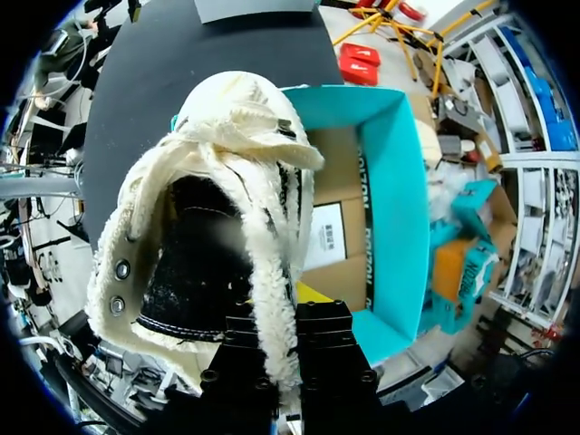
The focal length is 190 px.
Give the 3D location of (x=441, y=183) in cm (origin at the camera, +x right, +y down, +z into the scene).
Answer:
(103.0, -21.2, 98.9)

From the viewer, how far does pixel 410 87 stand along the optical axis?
1078mm

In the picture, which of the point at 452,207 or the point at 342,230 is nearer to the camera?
the point at 342,230

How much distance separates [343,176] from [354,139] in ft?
0.25

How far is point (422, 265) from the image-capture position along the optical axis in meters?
0.21

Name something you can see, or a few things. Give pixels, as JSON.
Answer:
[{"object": "sneaker", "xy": [207, 236]}]

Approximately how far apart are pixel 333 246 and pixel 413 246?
155 millimetres

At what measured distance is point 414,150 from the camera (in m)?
0.20

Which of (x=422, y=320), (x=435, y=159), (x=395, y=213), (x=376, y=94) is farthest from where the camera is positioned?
(x=422, y=320)

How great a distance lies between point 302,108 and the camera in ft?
0.72

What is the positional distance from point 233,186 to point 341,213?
0.976ft

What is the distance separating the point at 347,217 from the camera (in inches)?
13.67

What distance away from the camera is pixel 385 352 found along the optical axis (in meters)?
0.23

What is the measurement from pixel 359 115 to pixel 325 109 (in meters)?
0.07

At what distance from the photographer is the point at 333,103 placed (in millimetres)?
215

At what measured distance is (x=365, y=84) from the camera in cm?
100.4

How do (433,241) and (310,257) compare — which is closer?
(310,257)

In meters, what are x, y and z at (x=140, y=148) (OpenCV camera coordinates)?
(-0.310, -0.138, 0.291)
